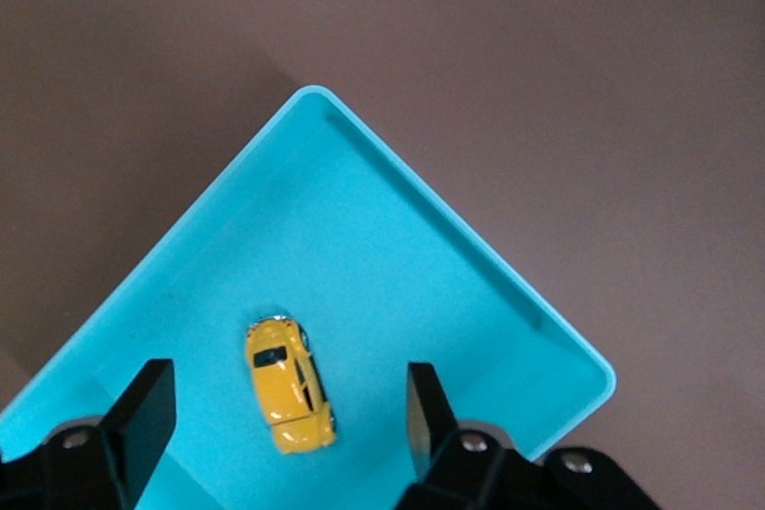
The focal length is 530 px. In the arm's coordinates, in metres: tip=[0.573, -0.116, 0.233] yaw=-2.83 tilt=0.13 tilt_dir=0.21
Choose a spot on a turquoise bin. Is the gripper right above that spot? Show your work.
Turquoise bin: pixel (317, 230)
Going straight down, the gripper lands at: (351, 237)
Error right in the picture ~ -0.025 m
Error up in the picture ~ 0.006 m
Picture right, in the arm's axes = (cos(yaw), sin(yaw)) = (cos(-2.83), sin(-2.83)) = (-0.952, -0.307)
Picture up, in the arm's axes = (-sin(yaw), cos(yaw)) = (0.307, -0.952)
Move = error right * picture right + error up * picture up = -0.025 * (-0.952, -0.307) + 0.006 * (0.307, -0.952) = (0.026, 0.002) m
Target = tip + move = (0.573, -0.116) + (0.026, 0.002) = (0.599, -0.114) m
Distance to move = sqrt(0.026**2 + 0.002**2) = 0.026 m
Lined up (within 0.02 m)? 0.026 >= 0.02, so no
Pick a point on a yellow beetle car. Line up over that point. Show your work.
Yellow beetle car: pixel (293, 402)
Going straight down, the gripper lands at: (351, 237)
Error right in the picture ~ -0.042 m
Error up in the picture ~ -0.116 m
Picture right, in the arm's axes = (cos(yaw), sin(yaw)) = (cos(-2.83), sin(-2.83)) = (-0.952, -0.307)
Picture up, in the arm's axes = (-sin(yaw), cos(yaw)) = (0.307, -0.952)
Move = error right * picture right + error up * picture up = -0.042 * (-0.952, -0.307) + (-0.116) * (0.307, -0.952) = (0.004, 0.123) m
Target = tip + move = (0.573, -0.116) + (0.004, 0.123) = (0.577, 0.007) m
Distance to move = sqrt(0.004**2 + 0.123**2) = 0.123 m
Already lined up (within 0.02 m)? 0.123 >= 0.02, so no
